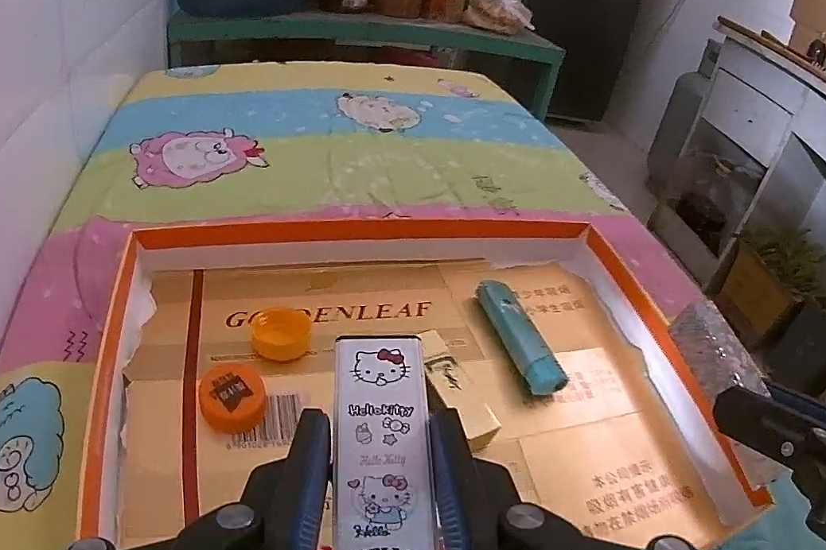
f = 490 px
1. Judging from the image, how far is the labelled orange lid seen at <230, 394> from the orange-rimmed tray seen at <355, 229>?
approximately 0.128 m
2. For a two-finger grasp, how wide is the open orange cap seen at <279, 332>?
approximately 0.029 m
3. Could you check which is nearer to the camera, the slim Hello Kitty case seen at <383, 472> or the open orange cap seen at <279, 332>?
the slim Hello Kitty case
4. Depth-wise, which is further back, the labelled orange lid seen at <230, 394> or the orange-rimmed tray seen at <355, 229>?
the orange-rimmed tray
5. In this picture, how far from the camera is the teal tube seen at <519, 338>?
approximately 0.252 m
